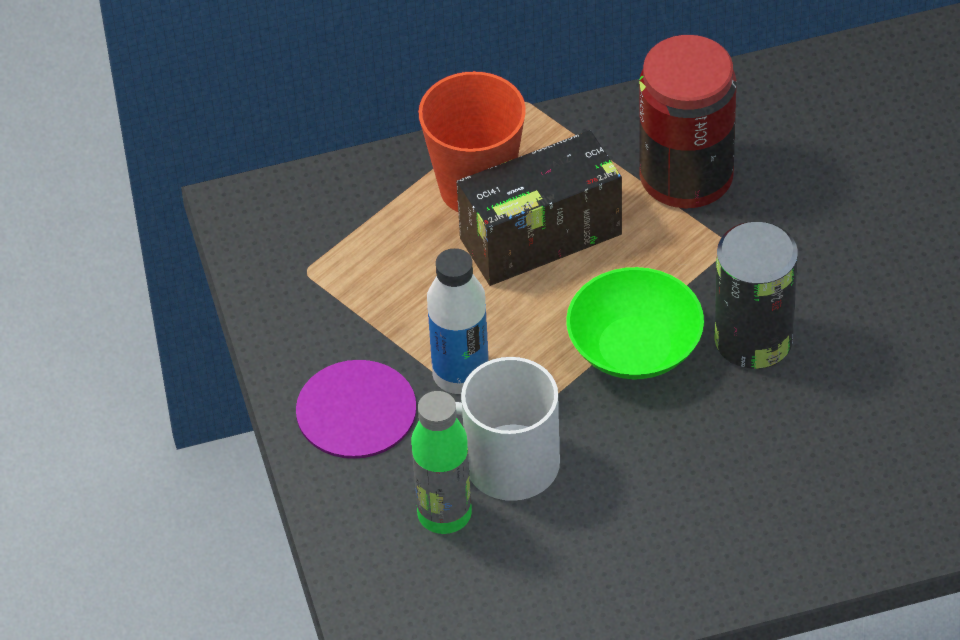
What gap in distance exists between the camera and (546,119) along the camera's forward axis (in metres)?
3.19

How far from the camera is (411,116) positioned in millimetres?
3703

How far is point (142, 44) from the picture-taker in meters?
3.51

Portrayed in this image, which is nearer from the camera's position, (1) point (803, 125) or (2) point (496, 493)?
(2) point (496, 493)

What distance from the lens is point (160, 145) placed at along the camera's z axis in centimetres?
363.0

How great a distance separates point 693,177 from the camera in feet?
10.12

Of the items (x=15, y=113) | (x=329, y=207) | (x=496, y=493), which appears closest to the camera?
(x=496, y=493)

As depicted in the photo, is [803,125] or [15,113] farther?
[15,113]

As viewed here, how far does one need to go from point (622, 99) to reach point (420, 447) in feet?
1.65

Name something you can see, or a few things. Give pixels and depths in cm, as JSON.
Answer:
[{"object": "mug", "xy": [511, 428], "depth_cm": 297.6}, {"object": "can", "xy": [755, 294], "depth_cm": 292.9}]

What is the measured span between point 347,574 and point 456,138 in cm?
44.7

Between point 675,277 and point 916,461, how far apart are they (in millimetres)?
277

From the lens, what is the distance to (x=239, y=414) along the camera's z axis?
13.128 ft

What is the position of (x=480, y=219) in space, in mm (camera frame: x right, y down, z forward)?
(0, -85, 3024)

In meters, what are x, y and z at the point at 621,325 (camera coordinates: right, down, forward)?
(0.120, 0.005, 3.040)

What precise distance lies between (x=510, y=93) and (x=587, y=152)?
0.09 m

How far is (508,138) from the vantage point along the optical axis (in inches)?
120.00

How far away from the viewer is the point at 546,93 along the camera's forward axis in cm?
373.5
